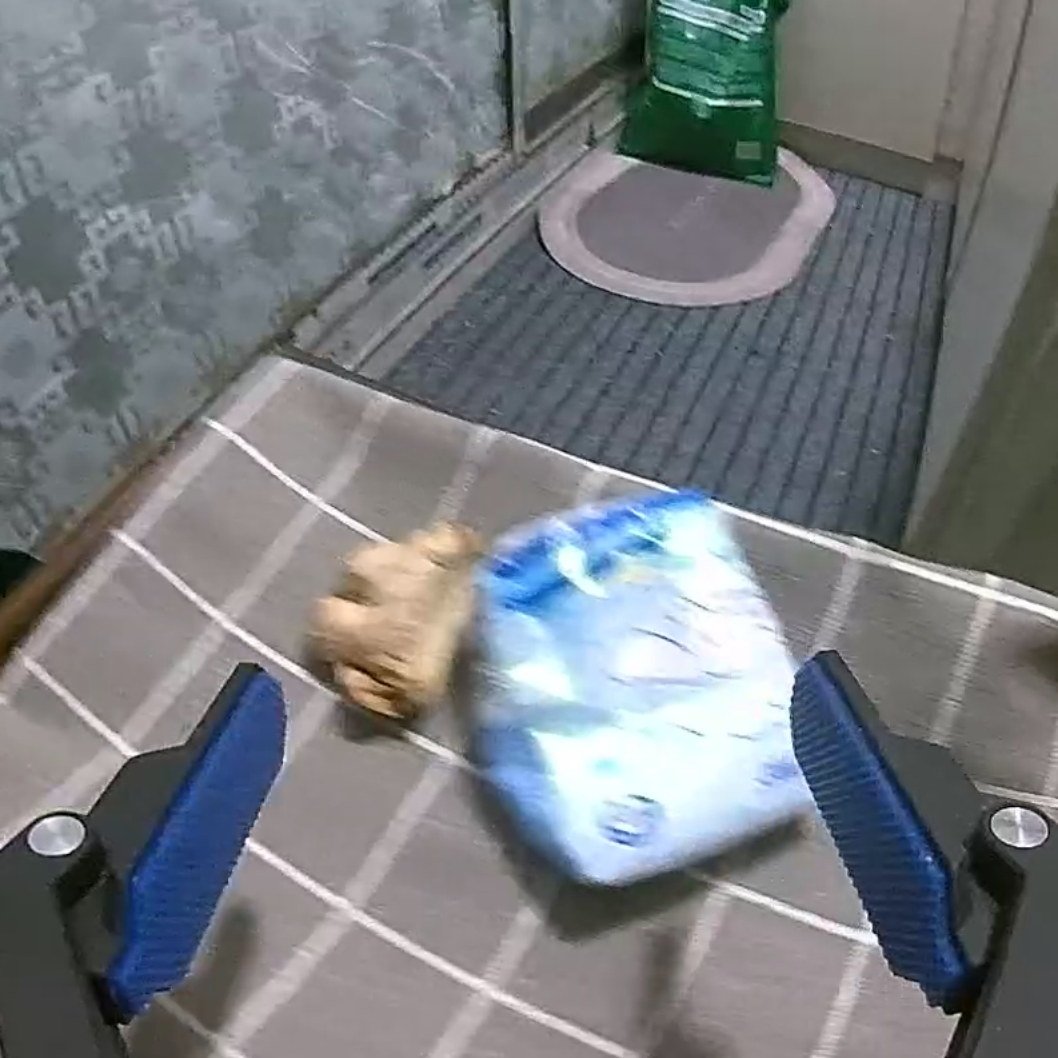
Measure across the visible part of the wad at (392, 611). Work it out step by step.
True size ≈ 4.4 cm
Edge pixels: (358, 710), (422, 528)
Size in pixels = √((422 - 358)² + (710 - 528)²) = 193 px
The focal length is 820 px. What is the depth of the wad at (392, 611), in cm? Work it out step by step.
Distance from the camera = focal length × true size / size in pixels = 820 × 4.4 / 193 = 18.7 cm
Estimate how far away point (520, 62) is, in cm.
100.8
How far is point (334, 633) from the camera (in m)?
0.175
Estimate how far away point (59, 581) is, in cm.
18.5
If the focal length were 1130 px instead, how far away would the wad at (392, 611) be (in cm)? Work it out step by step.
Distance from the camera = focal length × true size / size in pixels = 1130 × 4.4 / 193 = 25.8 cm
